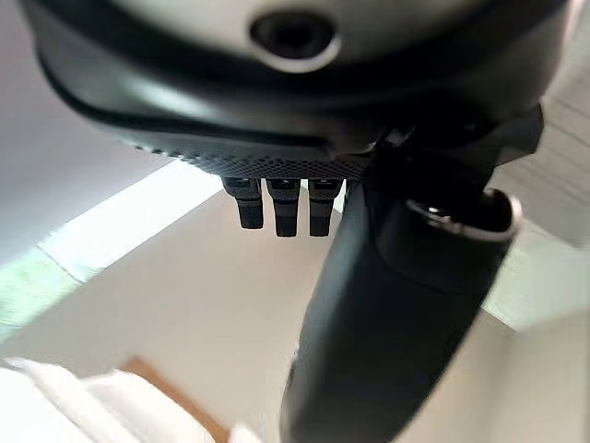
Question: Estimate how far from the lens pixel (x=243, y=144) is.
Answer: ~7 centimetres

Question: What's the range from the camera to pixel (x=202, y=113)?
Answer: ~6 centimetres

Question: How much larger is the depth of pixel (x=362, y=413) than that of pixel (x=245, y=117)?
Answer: ~6 centimetres

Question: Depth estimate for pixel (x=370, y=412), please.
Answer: ~12 centimetres

